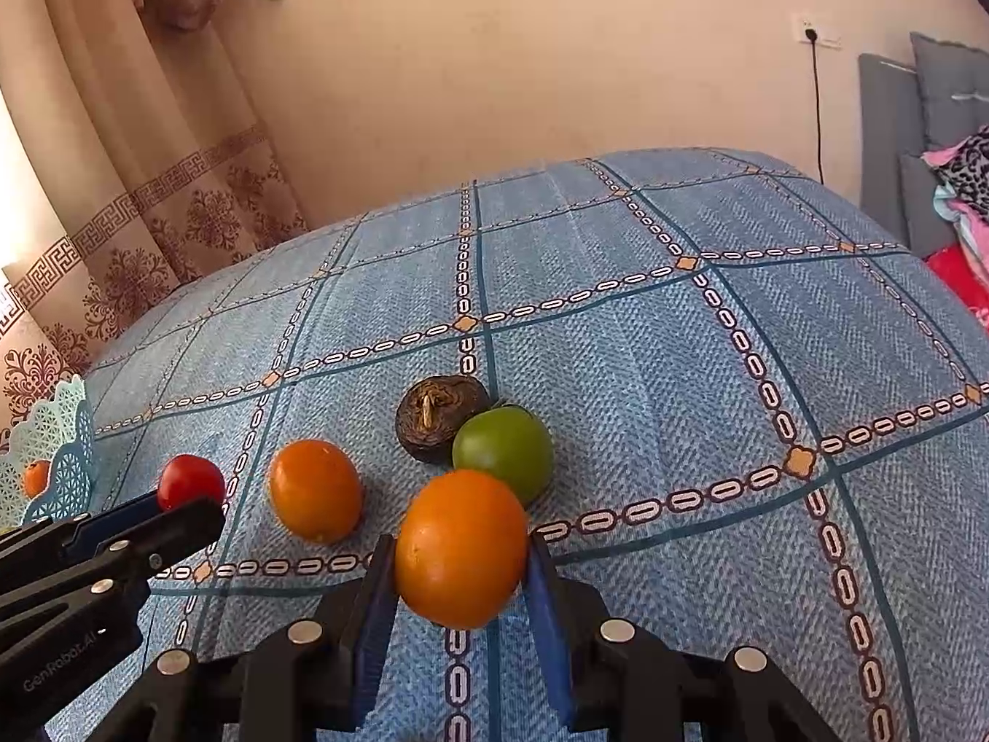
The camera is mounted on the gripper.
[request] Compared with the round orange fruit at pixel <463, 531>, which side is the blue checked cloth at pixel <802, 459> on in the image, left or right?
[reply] Right.
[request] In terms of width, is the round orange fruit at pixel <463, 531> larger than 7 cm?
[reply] No.
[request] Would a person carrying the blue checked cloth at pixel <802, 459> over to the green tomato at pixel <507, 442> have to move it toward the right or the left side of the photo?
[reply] Left.
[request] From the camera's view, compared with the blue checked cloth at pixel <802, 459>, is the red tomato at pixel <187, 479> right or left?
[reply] Left.
